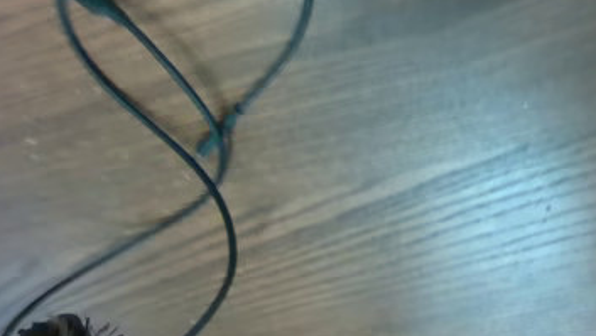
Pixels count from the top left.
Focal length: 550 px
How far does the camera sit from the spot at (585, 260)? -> 30.1 cm
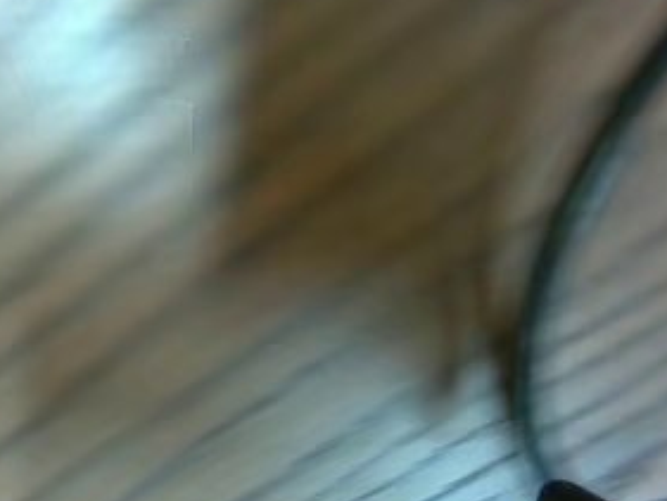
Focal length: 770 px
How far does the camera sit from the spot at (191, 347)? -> 11.2 cm
